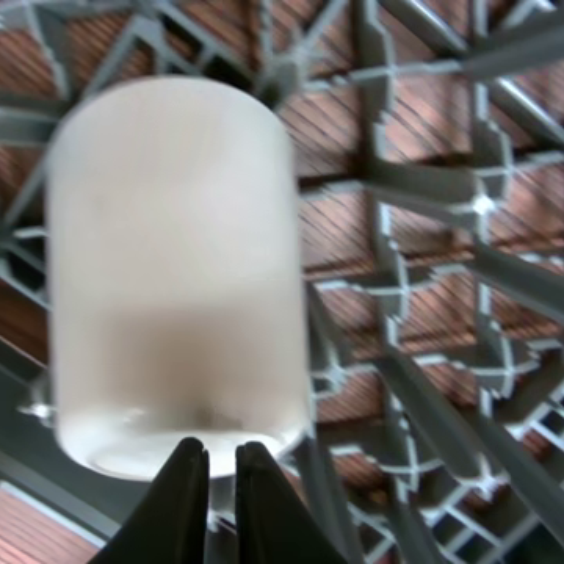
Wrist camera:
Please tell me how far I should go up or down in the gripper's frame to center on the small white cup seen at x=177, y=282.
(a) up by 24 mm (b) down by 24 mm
a
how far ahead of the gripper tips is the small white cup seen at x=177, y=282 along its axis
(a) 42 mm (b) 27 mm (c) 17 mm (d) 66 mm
b
